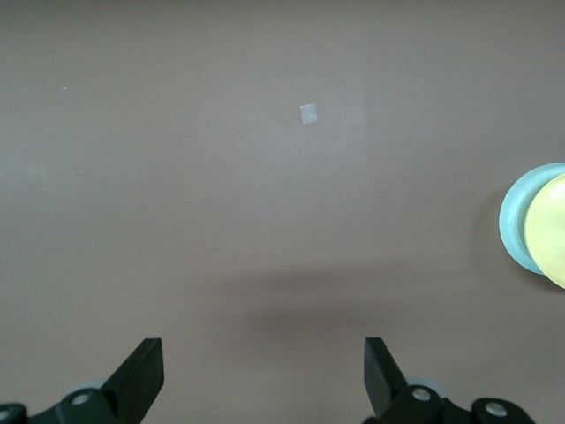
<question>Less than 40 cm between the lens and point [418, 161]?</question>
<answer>no</answer>
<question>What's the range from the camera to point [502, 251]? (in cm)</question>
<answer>54.7</answer>
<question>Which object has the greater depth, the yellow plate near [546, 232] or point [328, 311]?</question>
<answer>point [328, 311]</answer>
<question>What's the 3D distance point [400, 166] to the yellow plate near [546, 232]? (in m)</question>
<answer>0.215</answer>
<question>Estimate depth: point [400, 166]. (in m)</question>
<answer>0.545</answer>
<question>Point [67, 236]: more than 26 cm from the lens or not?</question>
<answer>yes</answer>
